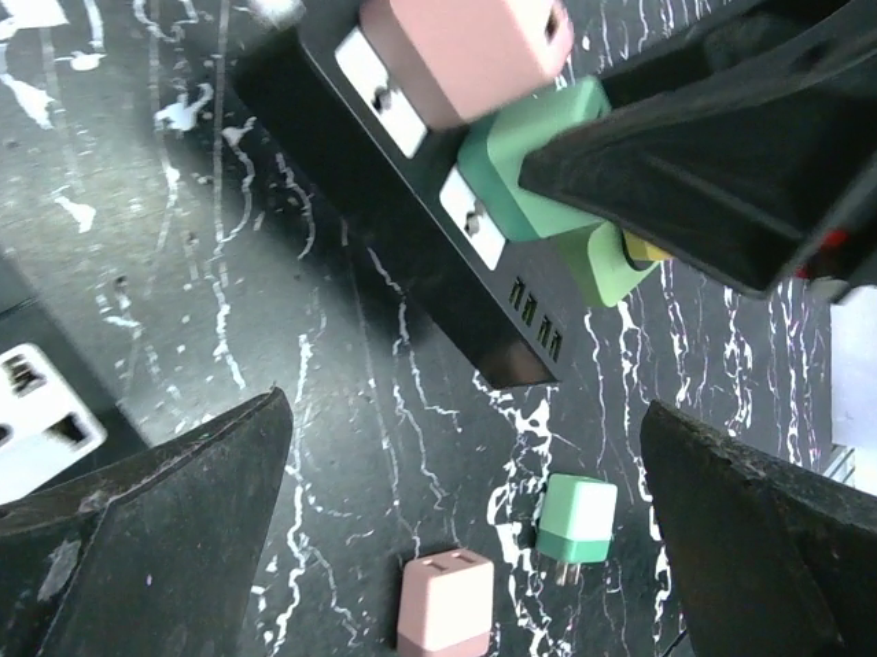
Prompt: The green plug @ column 575, row 528, left of the hand or right of it?
Response: Easy: right.

Prompt: How far is the pink plug @ column 470, row 51 beyond where the jaws currently end, along the gripper axis? (in centimeters) No need to be exact.
Response: It's 8 cm.

Prompt: Forward distance along the gripper's axis, fingertips to the green plug @ column 575, row 528? (in centimeters) No need to be exact.
Response: Around 5 cm to go.

